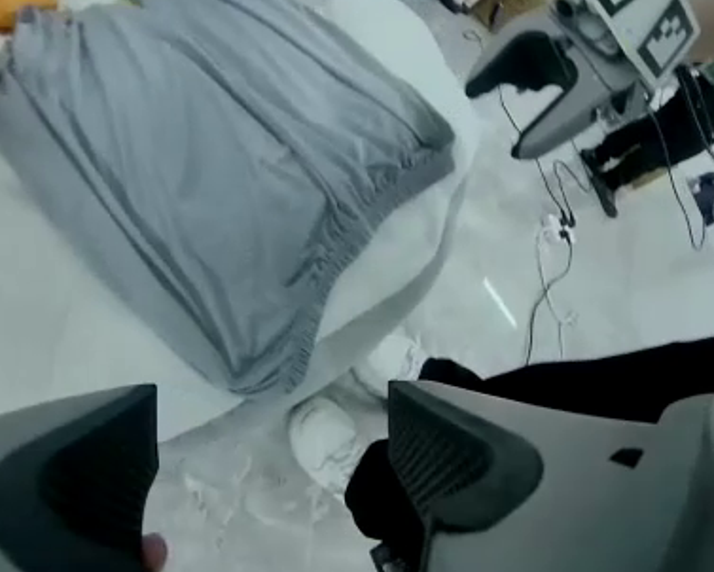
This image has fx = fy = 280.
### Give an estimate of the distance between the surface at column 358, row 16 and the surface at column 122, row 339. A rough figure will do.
55 centimetres.

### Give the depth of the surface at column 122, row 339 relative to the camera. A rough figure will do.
15 centimetres.

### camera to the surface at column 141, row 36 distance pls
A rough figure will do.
15 centimetres.

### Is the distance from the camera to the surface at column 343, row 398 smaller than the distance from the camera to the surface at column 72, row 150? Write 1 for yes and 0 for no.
0

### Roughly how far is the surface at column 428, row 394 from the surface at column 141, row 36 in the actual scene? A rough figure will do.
34 centimetres.

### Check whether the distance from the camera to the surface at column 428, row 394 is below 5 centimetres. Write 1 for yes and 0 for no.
0

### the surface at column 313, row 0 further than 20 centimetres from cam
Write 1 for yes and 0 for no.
1

